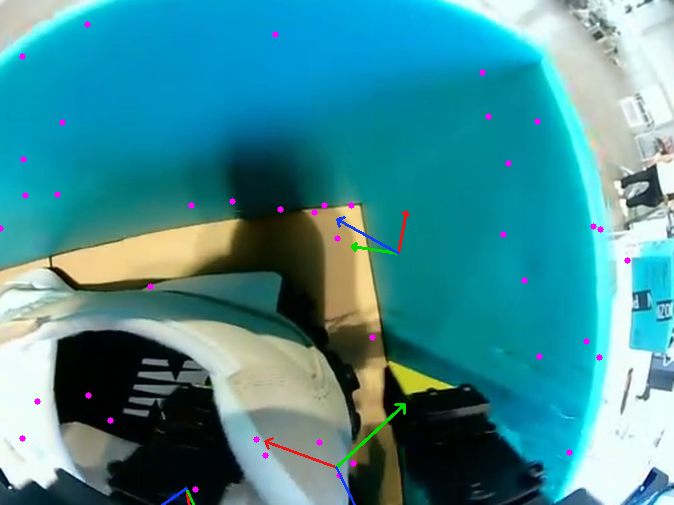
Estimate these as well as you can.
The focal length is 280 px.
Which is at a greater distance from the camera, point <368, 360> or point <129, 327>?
point <368, 360>
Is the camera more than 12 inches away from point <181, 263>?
Nope.
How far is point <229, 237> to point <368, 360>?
Roughly 4.3 inches in a straight line.
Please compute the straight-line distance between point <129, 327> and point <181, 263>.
~3.0 inches
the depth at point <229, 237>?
5.8 inches, roughly.
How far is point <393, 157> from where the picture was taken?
The depth is 4.1 inches.
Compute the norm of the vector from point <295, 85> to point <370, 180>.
Close to 3.1 inches.
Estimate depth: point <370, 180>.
5.0 inches or so.
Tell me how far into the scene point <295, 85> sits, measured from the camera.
About 2.1 inches.
